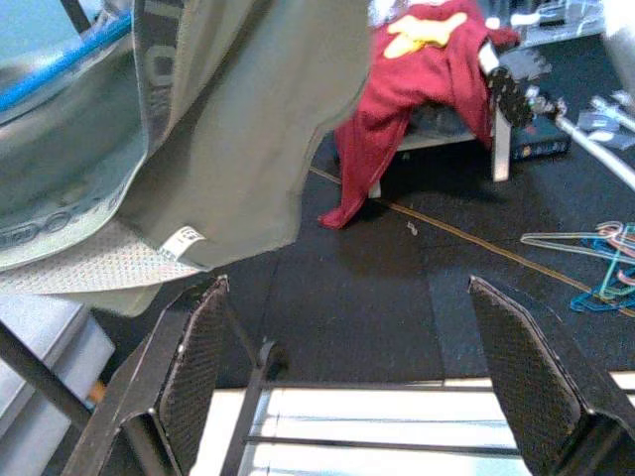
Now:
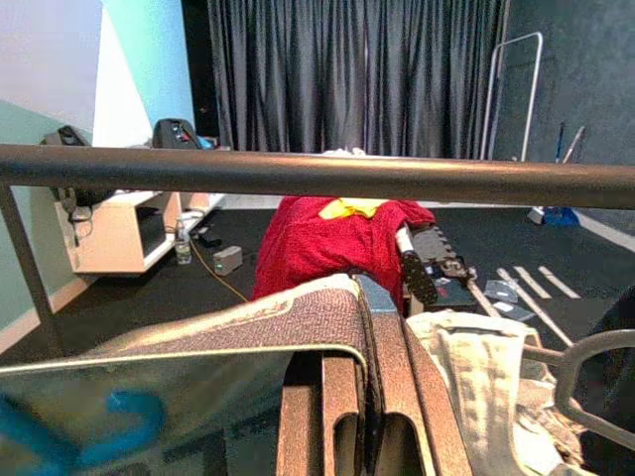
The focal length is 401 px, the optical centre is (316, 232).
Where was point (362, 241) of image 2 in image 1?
[439, 71]
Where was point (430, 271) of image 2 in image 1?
[523, 90]
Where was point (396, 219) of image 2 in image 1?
[476, 39]
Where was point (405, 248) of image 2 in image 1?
[491, 67]
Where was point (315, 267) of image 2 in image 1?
[388, 107]
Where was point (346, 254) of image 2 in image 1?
[422, 88]
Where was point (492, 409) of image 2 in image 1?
out of view
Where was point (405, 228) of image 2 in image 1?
[489, 45]
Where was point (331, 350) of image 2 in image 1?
moved
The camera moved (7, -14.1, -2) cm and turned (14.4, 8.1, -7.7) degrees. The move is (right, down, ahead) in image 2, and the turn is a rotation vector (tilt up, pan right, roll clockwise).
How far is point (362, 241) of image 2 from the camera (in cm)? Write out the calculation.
In image 1: (439, 71)
Lens distortion: small
Without the rotation = (439, 71) rotated by (-14.4, -8.1, 7.7) degrees = (386, 195)
Parallax in y = 195 - 241 = -46 px
Pixels from centre = 195 - 232 = -37 px
Depth = (focal length * move down - pixels from centre * move ahead) / parallax = (401 * (-14.1) - (-37) * (-2)) / (-46) = (-5654.1 - 74) / (-46) = -5728.1 / (-46) = 124.5 cm
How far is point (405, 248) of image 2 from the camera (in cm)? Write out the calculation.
In image 1: (491, 67)
Lens distortion: small
Without the rotation = (491, 67) rotated by (-14.4, -8.1, 7.7) degrees = (431, 199)
Parallax in y = 199 - 248 = -49 px
Pixels from centre = 199 - 232 = -33 px
Depth = (focal length * move down - pixels from centre * move ahead) / parallax = (401 * (-14.1) - (-33) * (-2)) / (-49) = (-5654.1 - 66) / (-49) = -5720.1 / (-49) = 116.7 cm
